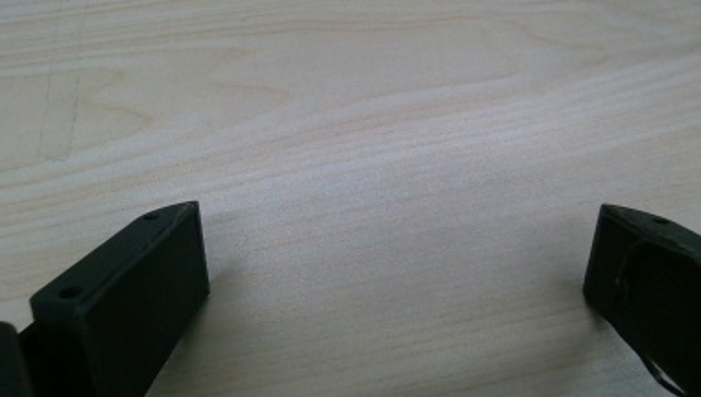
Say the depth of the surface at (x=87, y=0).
About 0.151 m
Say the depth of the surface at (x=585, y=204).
About 0.111 m
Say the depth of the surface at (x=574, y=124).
About 0.122 m
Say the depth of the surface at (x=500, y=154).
About 0.118 m
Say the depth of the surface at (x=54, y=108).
About 0.130 m
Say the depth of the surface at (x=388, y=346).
About 0.097 m
